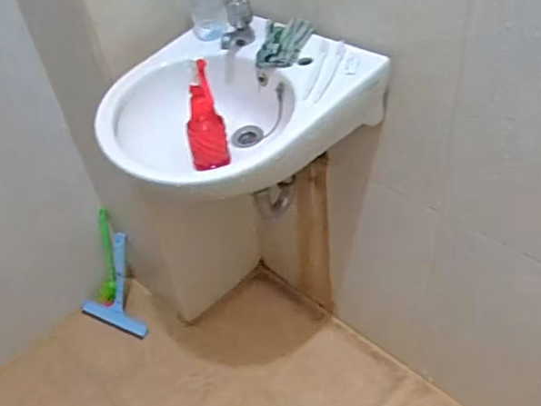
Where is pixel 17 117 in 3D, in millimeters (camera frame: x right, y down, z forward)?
(-666, -224, 1496)

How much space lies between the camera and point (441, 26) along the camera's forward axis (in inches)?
34.06

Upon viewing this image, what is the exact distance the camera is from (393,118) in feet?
3.38

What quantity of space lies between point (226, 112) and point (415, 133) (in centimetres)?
36.3

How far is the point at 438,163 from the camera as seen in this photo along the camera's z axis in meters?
1.02

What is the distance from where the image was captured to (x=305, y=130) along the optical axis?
865 mm

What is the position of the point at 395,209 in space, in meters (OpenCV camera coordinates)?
(0.260, 0.014, 1.157)

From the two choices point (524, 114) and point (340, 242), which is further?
point (340, 242)

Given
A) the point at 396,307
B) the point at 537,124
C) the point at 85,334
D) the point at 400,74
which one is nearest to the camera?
the point at 537,124

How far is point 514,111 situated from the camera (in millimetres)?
860

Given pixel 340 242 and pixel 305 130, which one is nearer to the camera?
pixel 305 130

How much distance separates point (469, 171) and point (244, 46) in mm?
470

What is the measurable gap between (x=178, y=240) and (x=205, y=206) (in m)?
0.13

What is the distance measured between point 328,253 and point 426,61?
65.9cm

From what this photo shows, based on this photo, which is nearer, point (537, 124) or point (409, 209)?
point (537, 124)

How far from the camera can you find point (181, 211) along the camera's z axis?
1638 millimetres

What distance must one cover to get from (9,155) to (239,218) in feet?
2.17

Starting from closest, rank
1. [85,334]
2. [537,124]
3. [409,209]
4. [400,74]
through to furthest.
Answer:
[537,124], [400,74], [409,209], [85,334]

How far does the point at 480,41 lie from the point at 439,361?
809mm

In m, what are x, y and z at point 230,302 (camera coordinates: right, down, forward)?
(-0.122, 0.302, 1.696)

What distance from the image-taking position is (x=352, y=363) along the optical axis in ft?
4.81

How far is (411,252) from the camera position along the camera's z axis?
3.968ft

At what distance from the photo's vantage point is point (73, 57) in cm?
139.2
